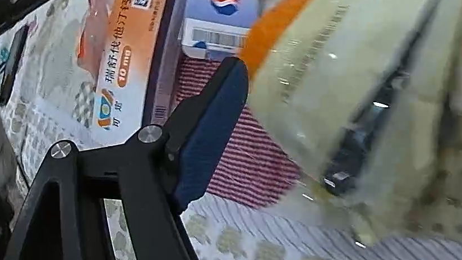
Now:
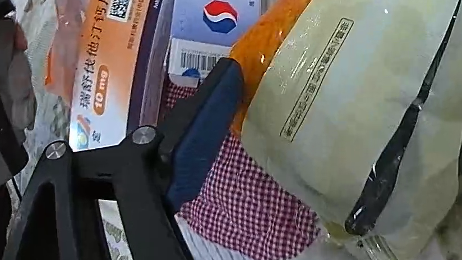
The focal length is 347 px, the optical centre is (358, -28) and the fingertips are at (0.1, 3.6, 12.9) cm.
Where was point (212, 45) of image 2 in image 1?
[218, 24]
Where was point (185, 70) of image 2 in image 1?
[196, 42]
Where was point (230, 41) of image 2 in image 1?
[233, 22]
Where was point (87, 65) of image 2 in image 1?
[113, 47]
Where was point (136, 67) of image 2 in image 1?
[155, 45]
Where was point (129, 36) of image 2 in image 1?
[150, 20]
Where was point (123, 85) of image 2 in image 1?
[144, 60]
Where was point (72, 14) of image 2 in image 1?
[100, 5]
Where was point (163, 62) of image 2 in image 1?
[178, 37]
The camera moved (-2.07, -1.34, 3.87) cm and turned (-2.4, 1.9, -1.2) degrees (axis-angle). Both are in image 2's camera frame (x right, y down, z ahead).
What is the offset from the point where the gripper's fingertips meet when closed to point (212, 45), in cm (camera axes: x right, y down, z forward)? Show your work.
Same point in image 1: (218, 24)
Lens distortion: noticeable, but triangulation still works here
With the camera's turn undone = (218, 24) rotated by (2.4, -1.9, 1.2) degrees = (204, 7)
Shift in y = 7 − 45 = -38 px
Pixels from centre = 7 − (-28) = 35 px
Depth = (focal length × move down − pixels from centre × move ahead) / shift = (347 × (-1.34) − 35 × 3.87) / (-38) = (-464.98 − 135.45) / (-38) = -600.43 / (-38) = 15.8 cm
Right of the camera ≈ -7.2 cm
Down from the camera ≈ 3.6 cm
Offset = (right, down, depth) − fingertips = (-7.2, 3.6, 15.8) − (0.1, 3.6, 12.9) = (-7.3, 0.0, 2.9) cm
Would closing now pinch that exact spot? no
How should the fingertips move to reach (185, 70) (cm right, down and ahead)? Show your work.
Same point in image 1: (196, 42)
Lens distortion: too large to triangulate
Estimated depth ≈ 13.7 cm
Right of the camera ≈ -7.8 cm
Down from the camera ≈ 4.4 cm
Offset = (right, down, depth) − fingertips = (-7.8, 4.4, 13.7) − (0.1, 3.6, 12.9) = (-7.9, 0.8, 0.8) cm
Would closing now pinch that exact spot? no
